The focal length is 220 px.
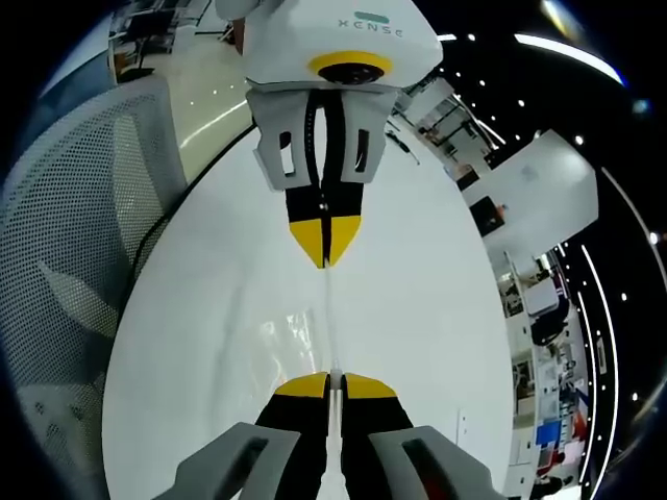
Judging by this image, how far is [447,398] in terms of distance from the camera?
34.4 cm

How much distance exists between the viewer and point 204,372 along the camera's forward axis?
16.6 centimetres

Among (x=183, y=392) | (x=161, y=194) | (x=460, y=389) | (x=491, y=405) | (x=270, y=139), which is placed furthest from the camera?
(x=491, y=405)

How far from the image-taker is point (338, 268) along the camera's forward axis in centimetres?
32.5

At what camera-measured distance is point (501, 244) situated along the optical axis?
1.97 metres

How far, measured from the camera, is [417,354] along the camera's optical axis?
345mm

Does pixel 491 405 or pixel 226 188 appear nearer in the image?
pixel 226 188

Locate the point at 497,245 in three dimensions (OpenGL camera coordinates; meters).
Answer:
(1.868, 0.241, -2.011)

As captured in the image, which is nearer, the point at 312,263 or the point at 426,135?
the point at 312,263

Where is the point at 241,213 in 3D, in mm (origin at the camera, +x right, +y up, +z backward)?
(-124, 71, -268)

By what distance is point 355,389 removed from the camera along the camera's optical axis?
9.0cm

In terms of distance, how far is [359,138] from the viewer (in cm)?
11.4

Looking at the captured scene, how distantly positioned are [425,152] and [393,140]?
55.0cm

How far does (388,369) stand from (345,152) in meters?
0.29

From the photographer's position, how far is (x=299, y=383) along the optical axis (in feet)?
0.29

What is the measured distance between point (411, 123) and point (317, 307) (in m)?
5.86

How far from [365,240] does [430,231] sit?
321mm

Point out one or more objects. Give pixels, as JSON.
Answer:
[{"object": "grey mesh chair", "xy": [73, 240]}, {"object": "pale glossy floor", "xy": [203, 89]}]
